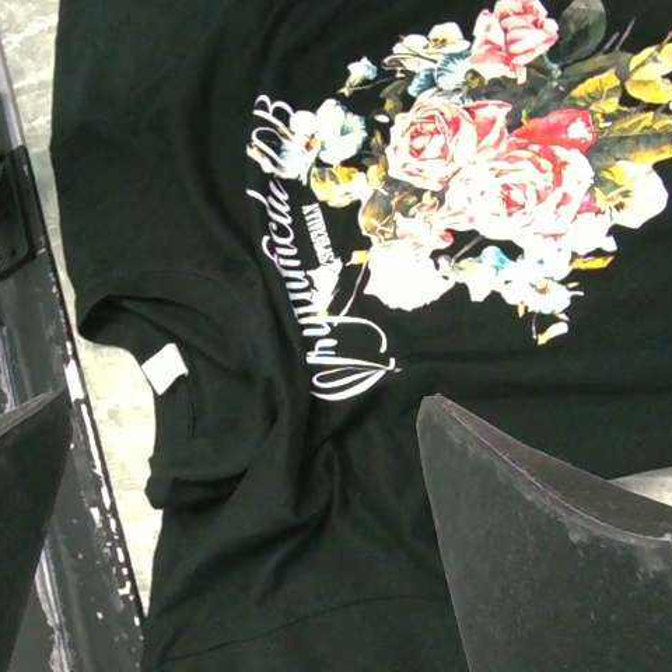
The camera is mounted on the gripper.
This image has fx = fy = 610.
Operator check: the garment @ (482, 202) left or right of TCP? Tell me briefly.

From what I can see, right.

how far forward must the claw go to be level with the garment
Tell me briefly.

20.7 centimeters ahead.

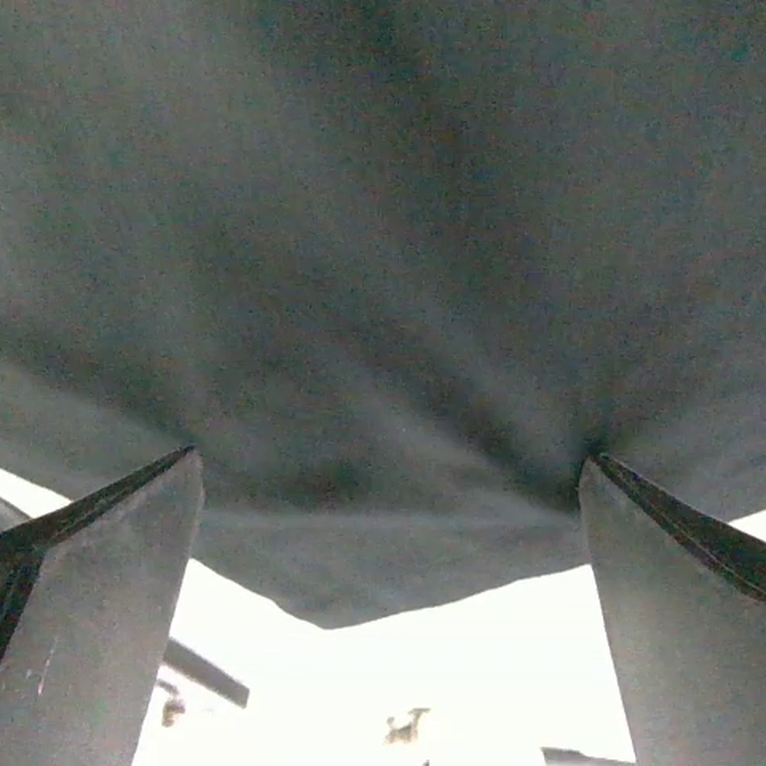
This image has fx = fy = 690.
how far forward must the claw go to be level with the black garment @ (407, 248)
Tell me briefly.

0.7 centimeters ahead.

